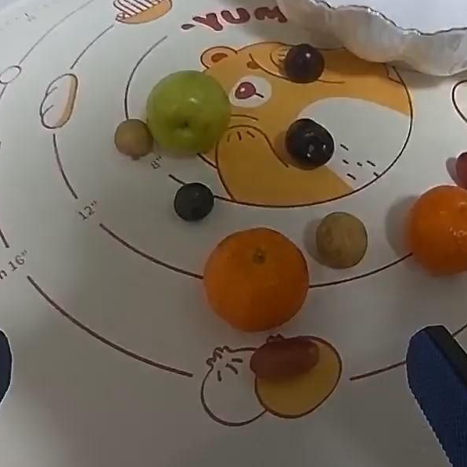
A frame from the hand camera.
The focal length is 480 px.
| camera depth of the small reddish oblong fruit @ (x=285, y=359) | 20 cm. |
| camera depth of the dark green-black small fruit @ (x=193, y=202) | 25 cm. |
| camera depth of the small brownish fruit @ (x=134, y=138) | 28 cm. |
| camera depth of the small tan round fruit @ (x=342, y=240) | 23 cm. |
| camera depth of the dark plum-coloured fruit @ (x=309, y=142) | 27 cm. |
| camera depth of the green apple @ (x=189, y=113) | 26 cm. |
